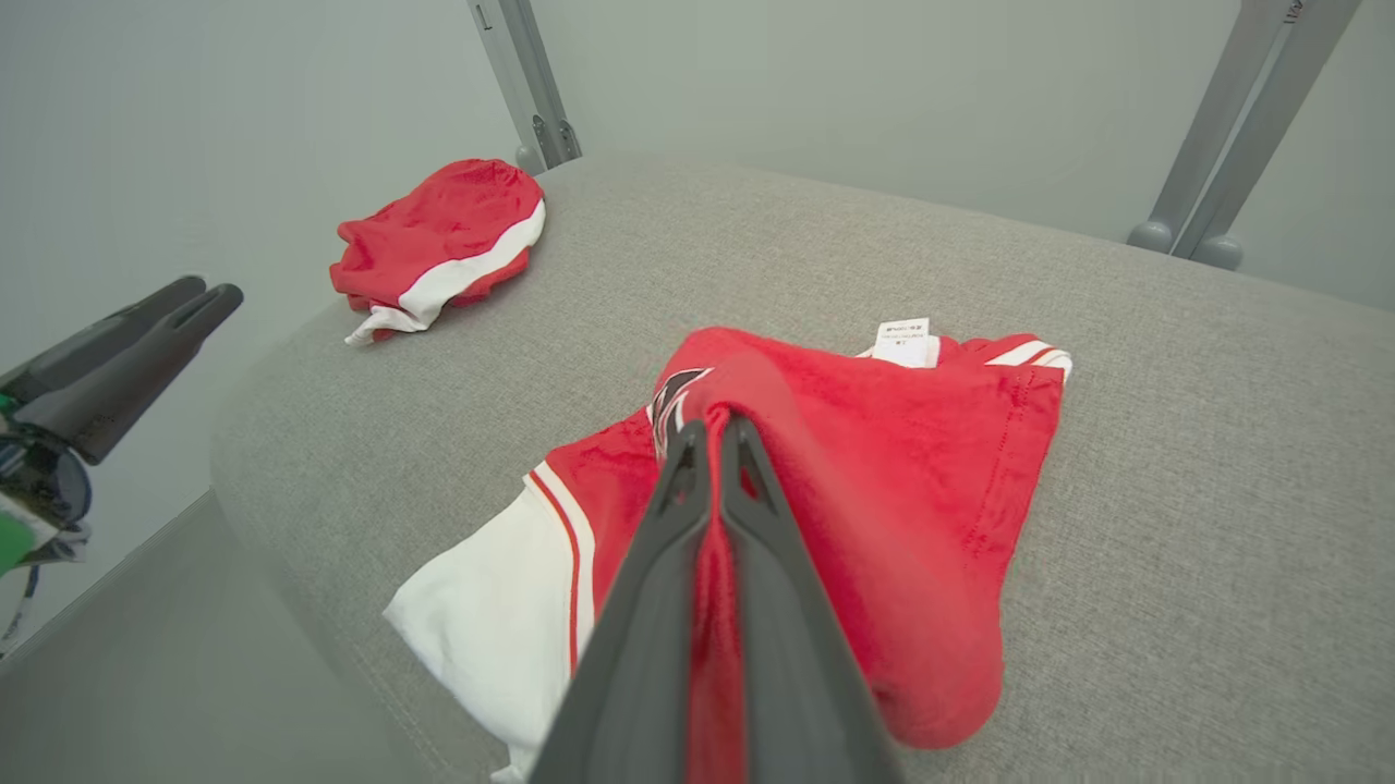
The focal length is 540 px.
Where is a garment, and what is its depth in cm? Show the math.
Pixel: (443, 243)
Opposite edges: (348, 296), (540, 189)
Apparent size = √((540 - 348)² + (296 - 189)²) = 220 px
Physical size ≈ 18.8 cm
Distance = focal length × physical size / apparent size = 540 × 18.8 / 220 = 46.1 cm
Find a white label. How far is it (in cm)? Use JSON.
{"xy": [902, 335], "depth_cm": 28.4}
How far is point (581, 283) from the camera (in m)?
0.410
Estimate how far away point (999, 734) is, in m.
0.188
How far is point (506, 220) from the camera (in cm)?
46.8
